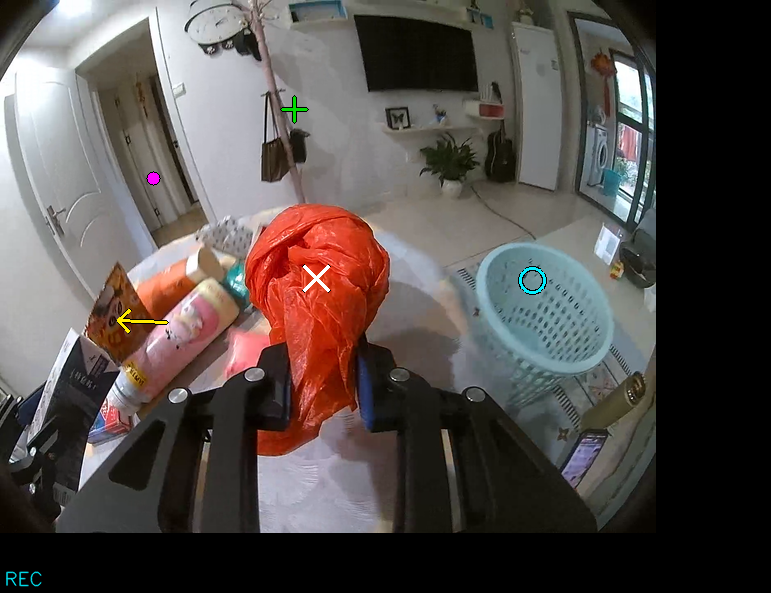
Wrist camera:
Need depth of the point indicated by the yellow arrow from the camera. Roughly 178 mm from the viewpoint.
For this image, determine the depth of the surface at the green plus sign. About 1465 mm.
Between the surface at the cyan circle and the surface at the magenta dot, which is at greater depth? I'd go with the surface at the magenta dot.
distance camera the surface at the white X The surface at the white X sits about 96 mm away.
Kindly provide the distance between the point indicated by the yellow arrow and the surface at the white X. I get 220 mm.
